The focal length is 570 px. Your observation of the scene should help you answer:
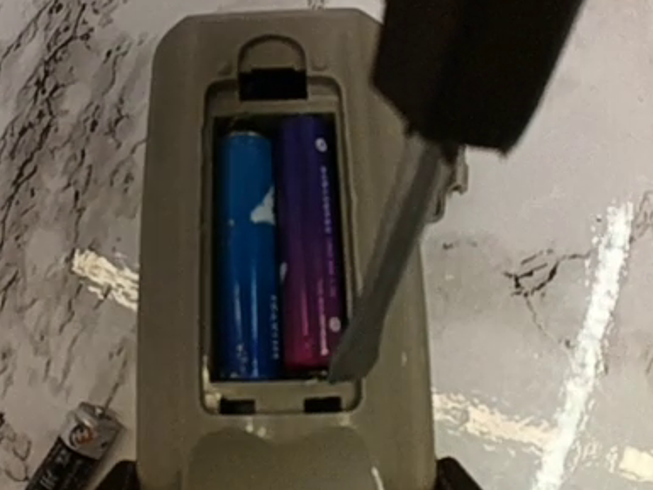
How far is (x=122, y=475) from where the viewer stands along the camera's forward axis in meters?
0.086

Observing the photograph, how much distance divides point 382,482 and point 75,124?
0.376 feet

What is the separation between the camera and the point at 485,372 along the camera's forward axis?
4.79 inches

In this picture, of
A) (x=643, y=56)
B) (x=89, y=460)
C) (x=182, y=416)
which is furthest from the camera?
(x=643, y=56)

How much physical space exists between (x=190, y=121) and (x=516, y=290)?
80 millimetres

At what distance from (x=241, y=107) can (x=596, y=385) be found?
98 millimetres

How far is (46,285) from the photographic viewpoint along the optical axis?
0.128 meters

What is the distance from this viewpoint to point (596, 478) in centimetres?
11.5

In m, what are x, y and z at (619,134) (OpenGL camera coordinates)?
(0.076, 0.027, -0.134)

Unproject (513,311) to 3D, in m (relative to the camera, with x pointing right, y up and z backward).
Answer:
(0.042, -0.015, -0.125)

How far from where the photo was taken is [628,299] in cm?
12.4

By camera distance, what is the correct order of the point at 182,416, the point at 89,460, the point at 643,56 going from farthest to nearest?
1. the point at 643,56
2. the point at 89,460
3. the point at 182,416

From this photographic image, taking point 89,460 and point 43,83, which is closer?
point 89,460

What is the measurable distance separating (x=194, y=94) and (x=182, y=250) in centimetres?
2.9

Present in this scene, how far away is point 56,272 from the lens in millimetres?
129

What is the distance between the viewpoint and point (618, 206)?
0.426ft

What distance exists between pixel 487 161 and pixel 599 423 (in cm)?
6.7

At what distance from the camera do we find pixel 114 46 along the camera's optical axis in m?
0.143

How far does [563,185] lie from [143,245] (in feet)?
0.320

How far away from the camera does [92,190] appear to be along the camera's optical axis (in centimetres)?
13.3

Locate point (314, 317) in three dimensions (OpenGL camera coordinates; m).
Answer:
(-0.002, -0.011, -0.088)

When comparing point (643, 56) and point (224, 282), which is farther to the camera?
point (643, 56)

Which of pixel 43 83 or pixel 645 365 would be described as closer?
pixel 645 365
